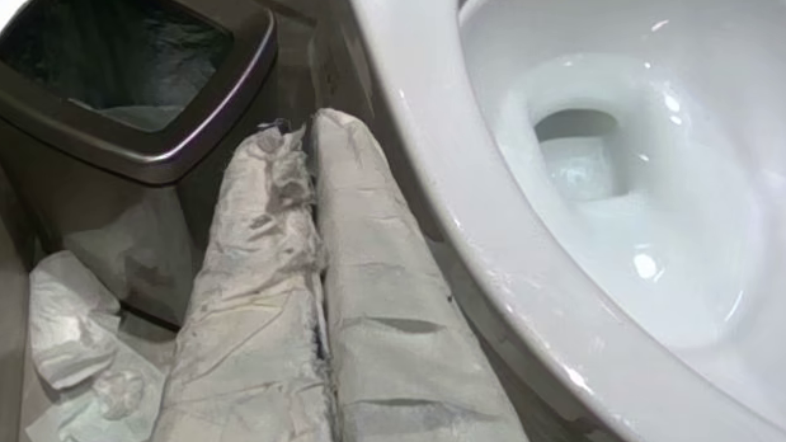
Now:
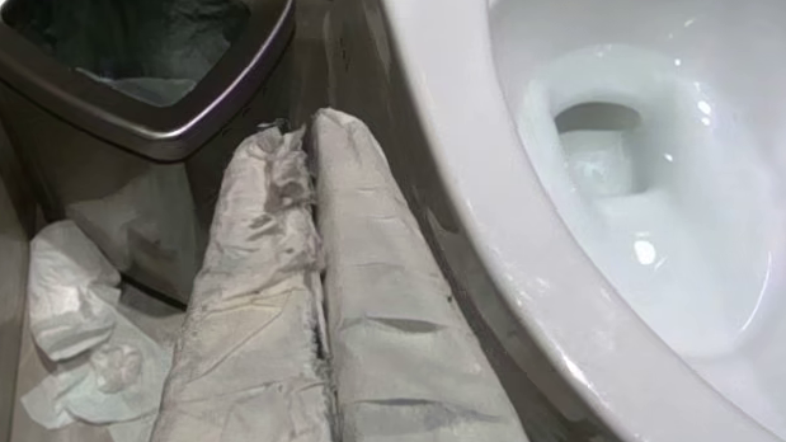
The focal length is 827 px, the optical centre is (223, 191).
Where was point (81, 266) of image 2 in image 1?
[81, 295]
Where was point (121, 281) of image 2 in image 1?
[120, 309]
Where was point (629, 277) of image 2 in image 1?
[613, 276]
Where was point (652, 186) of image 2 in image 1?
[631, 187]
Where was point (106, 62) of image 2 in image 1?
[96, 93]
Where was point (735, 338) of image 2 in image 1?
[720, 330]
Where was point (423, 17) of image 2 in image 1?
[396, 31]
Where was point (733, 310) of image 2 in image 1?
[716, 303]
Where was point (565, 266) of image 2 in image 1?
[542, 259]
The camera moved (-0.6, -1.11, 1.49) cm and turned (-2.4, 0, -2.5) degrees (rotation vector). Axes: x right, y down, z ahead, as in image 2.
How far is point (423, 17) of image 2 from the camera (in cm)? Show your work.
In image 1: (396, 31)
Lens distortion: small
With the camera's turn undone = (396, 31) rotated by (2.4, 0, 2.5) degrees = (405, 3)
Disparity in x = 405 - 423 = -18 px
Pixels from centre = 405 - 223 = 182 px
Depth = (focal length * move right - pixels from centre * move ahead) / disparity = (827 * (-0.6) - 182 * 1.49) / (-18) = (-496.2 - 271.18) / (-18) = -767.38 / (-18) = 42.6 cm
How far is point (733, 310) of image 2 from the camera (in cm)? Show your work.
In image 1: (716, 303)
Lens distortion: small
With the camera's turn undone = (716, 303) rotated by (2.4, 0, 2.5) degrees = (709, 289)
Disparity in x = 709 - 733 = -24 px
Pixels from centre = 709 - 223 = 486 px
Depth = (focal length * move right - pixels from centre * move ahead) / disparity = (827 * (-0.6) - 486 * 1.49) / (-24) = (-496.2 - 724.14) / (-24) = -1220.34 / (-24) = 50.8 cm
